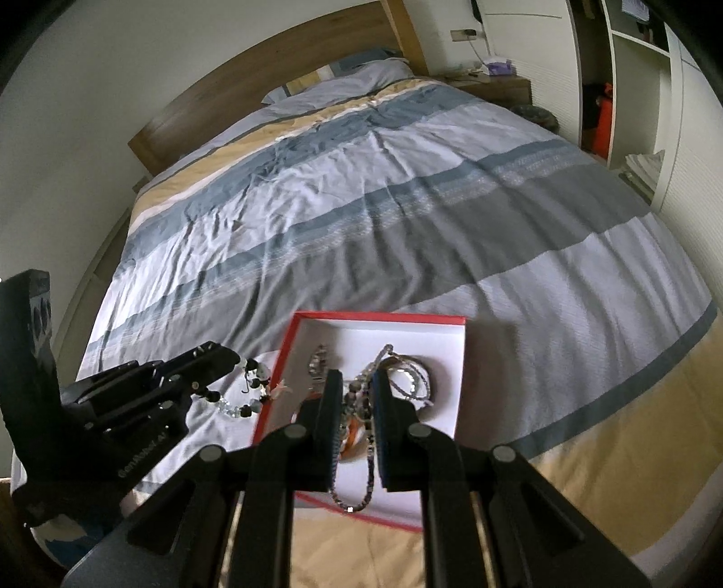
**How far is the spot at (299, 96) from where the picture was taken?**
Its depth is about 1.056 m.

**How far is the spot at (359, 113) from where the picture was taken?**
Its depth is about 0.826 m.

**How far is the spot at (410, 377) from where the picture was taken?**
Its depth is about 0.279 m.

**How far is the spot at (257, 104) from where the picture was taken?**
Its depth is about 1.192 m.

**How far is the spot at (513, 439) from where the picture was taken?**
Its depth is about 0.205 m.

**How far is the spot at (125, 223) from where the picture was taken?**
Its depth is about 1.522 m.

